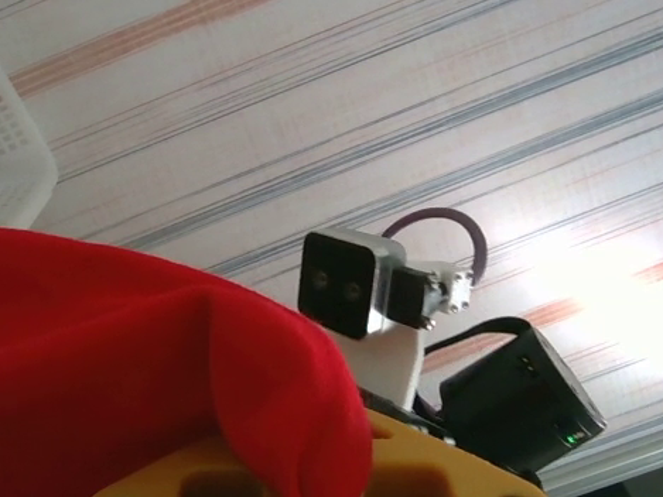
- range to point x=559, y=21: 66.3 centimeters
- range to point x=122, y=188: 66.4 centimeters
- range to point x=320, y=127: 67.0 centimeters
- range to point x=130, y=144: 65.1 centimeters
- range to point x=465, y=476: 6.9 centimeters
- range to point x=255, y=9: 62.4 centimeters
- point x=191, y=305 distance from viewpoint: 7.8 centimeters
